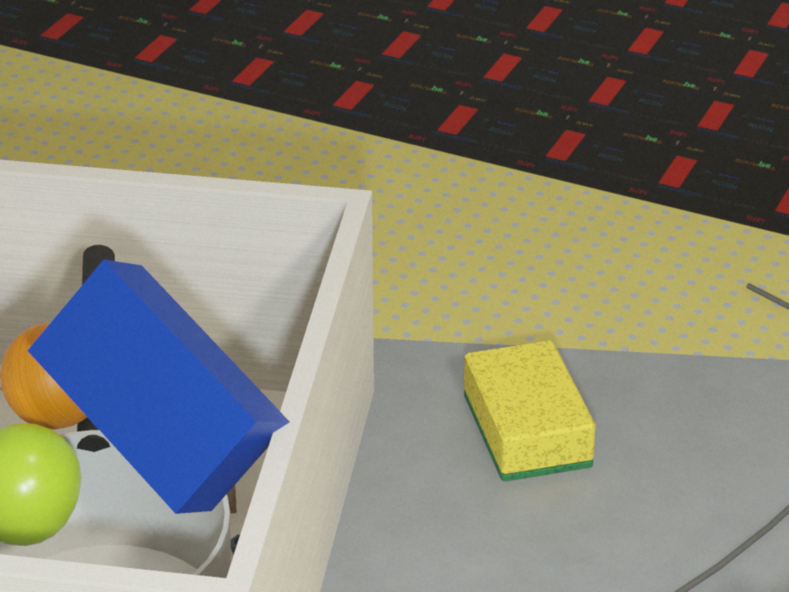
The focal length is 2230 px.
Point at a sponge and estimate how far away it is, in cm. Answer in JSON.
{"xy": [528, 411], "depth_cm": 151.0}
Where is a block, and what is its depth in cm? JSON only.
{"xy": [157, 386], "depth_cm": 127.0}
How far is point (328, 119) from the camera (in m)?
3.10
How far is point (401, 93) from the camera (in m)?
3.16
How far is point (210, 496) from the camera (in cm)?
128.4
